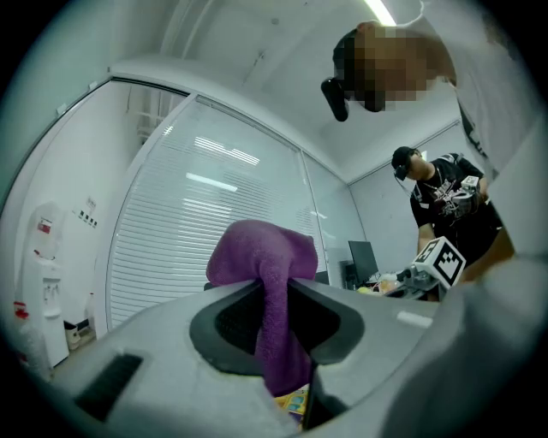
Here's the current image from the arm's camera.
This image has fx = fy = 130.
Checking the surface at 224,216 against the surface at 163,221, the one with less depth is the surface at 163,221.
Checking the surface at 167,236 against the surface at 215,265, the one with less depth is the surface at 215,265.
Checking the surface at 259,240 against the surface at 277,152, the one with less depth is the surface at 259,240.
The distance of the surface at 157,245 from the surface at 215,265 is about 47.1 cm.
From the look of it, the surface at 157,245 is 39.0 cm from the camera.
